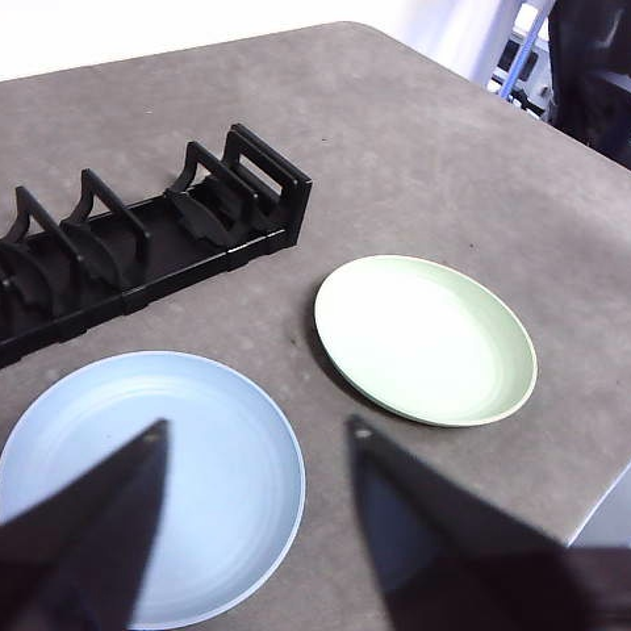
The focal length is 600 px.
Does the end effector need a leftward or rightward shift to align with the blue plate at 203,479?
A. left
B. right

A

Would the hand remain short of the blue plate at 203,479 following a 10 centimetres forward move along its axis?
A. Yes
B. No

A

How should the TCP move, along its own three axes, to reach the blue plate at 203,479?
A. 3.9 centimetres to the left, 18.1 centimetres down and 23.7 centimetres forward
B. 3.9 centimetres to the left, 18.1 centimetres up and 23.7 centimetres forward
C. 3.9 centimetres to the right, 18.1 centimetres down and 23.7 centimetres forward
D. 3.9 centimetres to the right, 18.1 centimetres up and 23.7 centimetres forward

A

